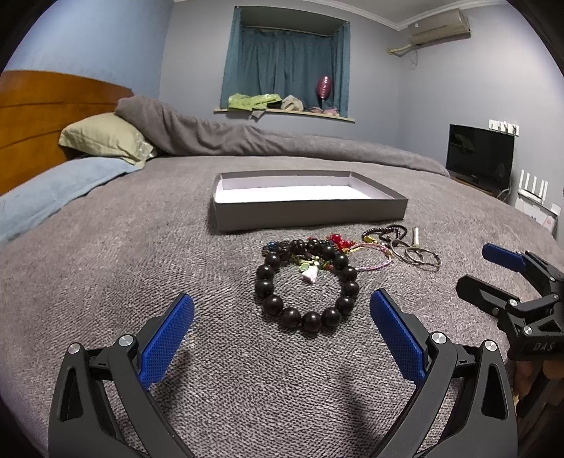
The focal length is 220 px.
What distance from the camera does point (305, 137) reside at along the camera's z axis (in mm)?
978

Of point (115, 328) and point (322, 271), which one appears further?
point (322, 271)

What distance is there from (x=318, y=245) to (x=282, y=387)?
12.4cm

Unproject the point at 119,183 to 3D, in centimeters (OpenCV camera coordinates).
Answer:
(-46.3, -13.9, 47.7)

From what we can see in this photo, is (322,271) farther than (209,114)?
No

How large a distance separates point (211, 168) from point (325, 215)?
1.653 feet

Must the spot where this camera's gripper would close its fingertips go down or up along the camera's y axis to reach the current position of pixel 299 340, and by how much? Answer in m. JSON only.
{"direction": "down", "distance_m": 0.038}

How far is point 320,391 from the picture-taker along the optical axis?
0.343 feet

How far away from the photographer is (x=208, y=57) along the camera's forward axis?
171.0cm

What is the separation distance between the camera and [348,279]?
16.9 centimetres

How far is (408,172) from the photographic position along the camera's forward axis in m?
0.852

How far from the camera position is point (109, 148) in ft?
2.093

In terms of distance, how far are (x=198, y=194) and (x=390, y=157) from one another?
98.2 centimetres

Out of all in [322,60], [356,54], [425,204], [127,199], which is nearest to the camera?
[127,199]

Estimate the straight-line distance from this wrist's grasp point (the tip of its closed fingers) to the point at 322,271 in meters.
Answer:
0.065

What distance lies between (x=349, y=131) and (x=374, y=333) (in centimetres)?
268.6

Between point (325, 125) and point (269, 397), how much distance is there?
2638 mm

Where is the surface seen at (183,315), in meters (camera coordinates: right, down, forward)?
(-0.050, 0.042, 0.097)

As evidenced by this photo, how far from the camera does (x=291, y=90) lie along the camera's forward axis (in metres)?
2.542

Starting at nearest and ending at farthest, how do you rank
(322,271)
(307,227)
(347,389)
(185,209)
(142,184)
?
(347,389), (322,271), (307,227), (185,209), (142,184)

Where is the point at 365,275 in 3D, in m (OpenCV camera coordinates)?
(0.074, 0.038, 0.182)

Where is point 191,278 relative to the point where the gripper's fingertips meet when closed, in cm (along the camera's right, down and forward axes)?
(-7.5, 0.3, 3.4)

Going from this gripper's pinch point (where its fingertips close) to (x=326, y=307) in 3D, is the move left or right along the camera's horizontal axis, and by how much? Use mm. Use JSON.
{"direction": "right", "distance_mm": 34}

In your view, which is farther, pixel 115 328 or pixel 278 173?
pixel 278 173

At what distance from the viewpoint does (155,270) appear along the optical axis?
165 millimetres

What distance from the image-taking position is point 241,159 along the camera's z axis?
0.830 meters

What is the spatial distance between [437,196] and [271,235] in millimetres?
527
